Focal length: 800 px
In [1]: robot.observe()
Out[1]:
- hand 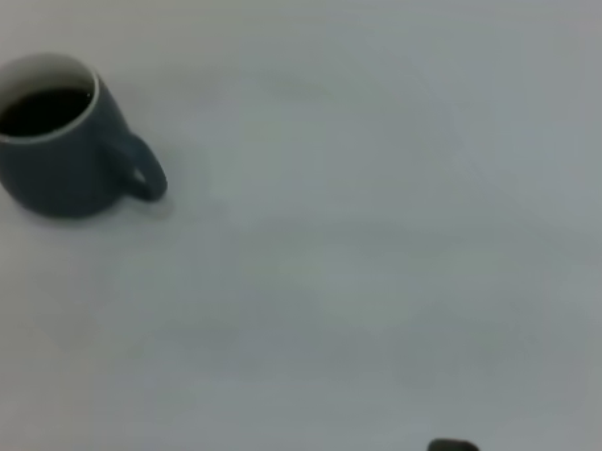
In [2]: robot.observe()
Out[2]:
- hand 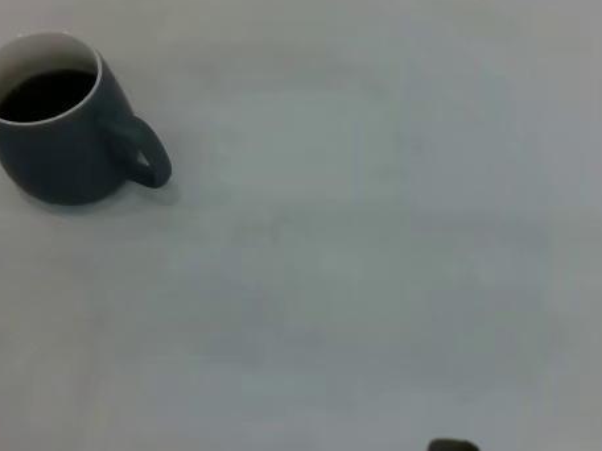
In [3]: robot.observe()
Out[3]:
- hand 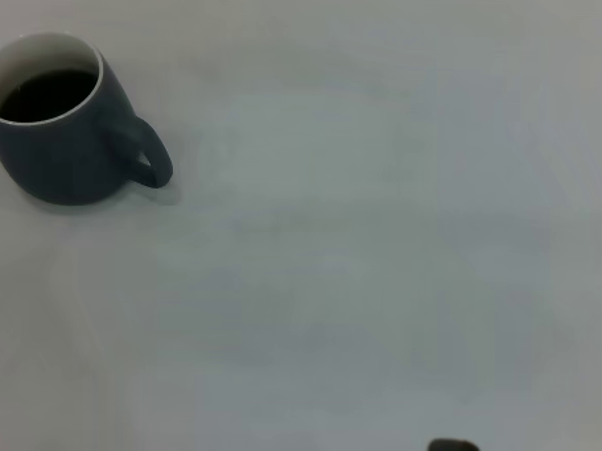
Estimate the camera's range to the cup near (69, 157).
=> 51.8 cm or so.
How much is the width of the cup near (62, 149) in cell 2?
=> I'd say 9.3 cm.
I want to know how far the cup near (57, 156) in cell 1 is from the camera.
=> Around 51.1 cm.
